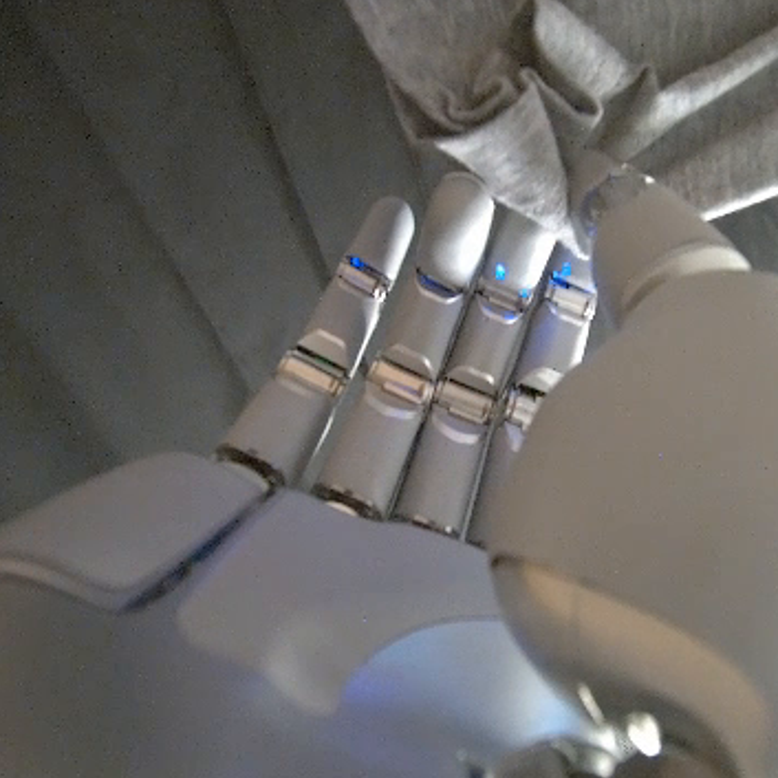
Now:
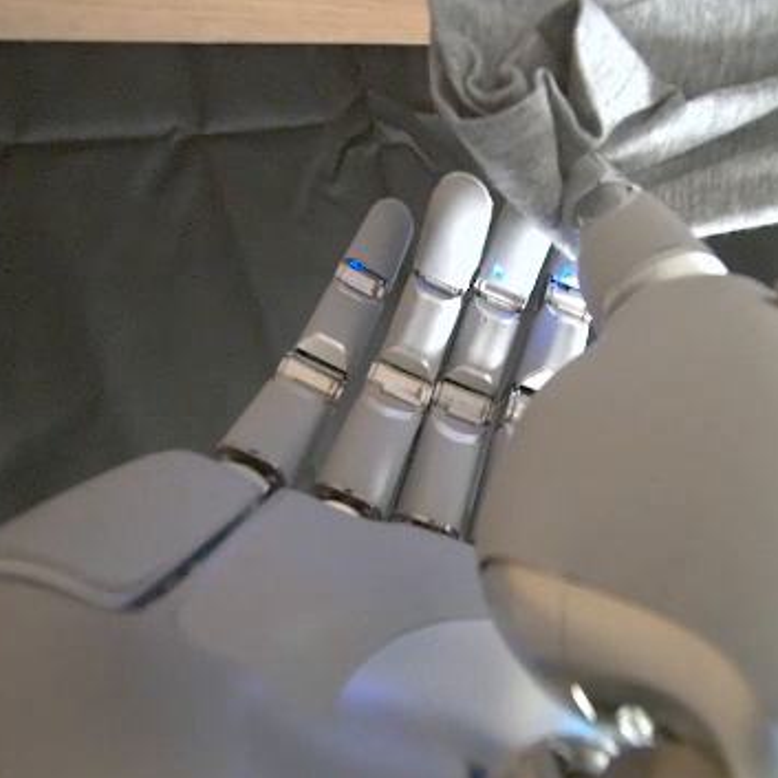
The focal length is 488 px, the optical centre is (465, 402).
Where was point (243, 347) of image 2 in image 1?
[89, 173]
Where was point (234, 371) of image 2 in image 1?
[86, 200]
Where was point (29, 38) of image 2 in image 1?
out of view
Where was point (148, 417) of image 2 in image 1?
[5, 255]
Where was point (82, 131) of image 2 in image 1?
out of view
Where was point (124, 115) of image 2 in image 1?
out of view
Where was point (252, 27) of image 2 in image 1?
out of view
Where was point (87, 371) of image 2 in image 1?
out of view
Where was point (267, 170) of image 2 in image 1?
out of view
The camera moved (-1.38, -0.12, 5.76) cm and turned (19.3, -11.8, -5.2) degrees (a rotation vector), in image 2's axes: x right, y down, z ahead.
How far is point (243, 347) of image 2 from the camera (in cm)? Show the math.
Match in image 1: (89, 173)
Lens distortion: small, but non-square pixels can throw off triangulation
Estimated depth ≈ 28.9 cm
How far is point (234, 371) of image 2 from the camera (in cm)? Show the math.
Match in image 1: (86, 200)
Lens distortion: small, but non-square pixels can throw off triangulation
Estimated depth ≈ 28.5 cm
